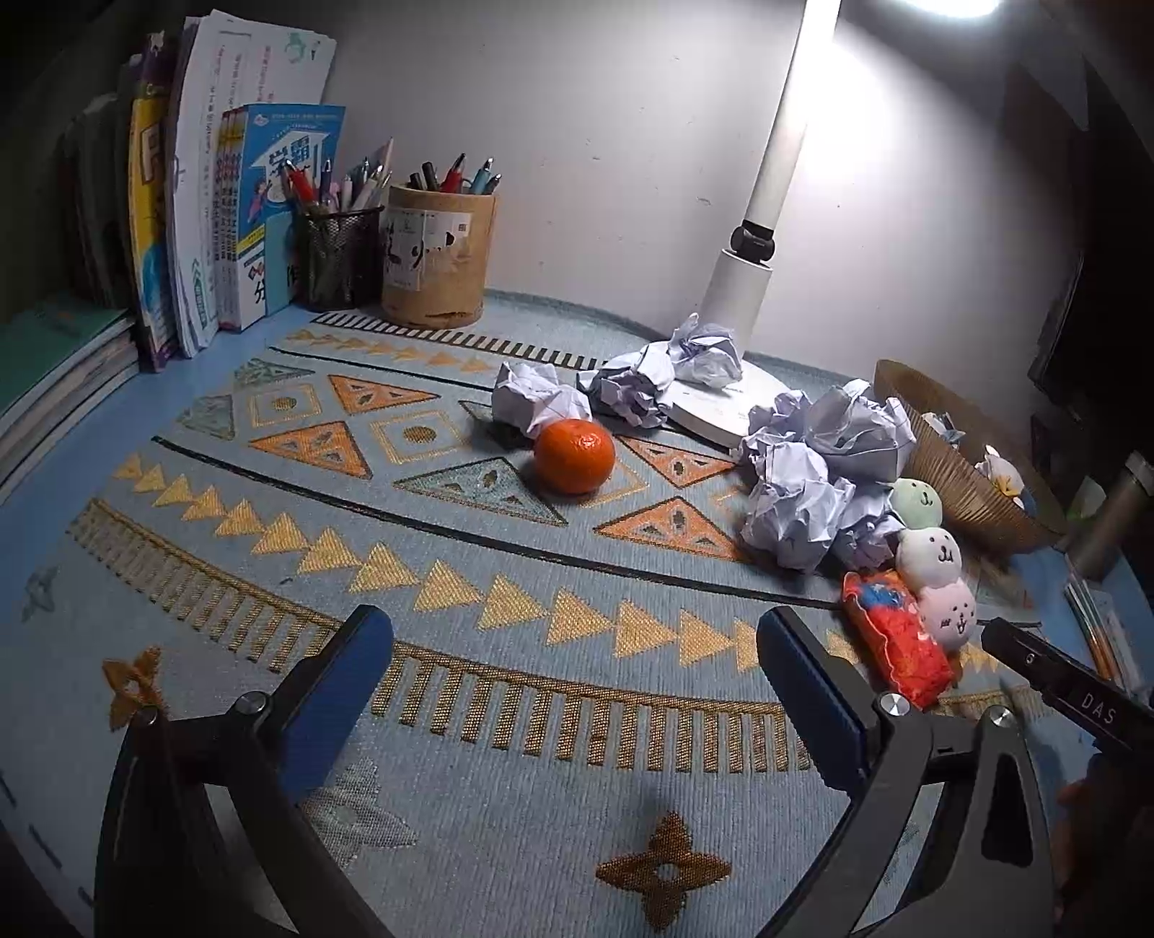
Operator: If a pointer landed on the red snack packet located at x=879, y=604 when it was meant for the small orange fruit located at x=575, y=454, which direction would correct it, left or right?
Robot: Left.
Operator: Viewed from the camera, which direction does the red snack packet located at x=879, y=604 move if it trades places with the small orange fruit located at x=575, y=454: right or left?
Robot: Left.
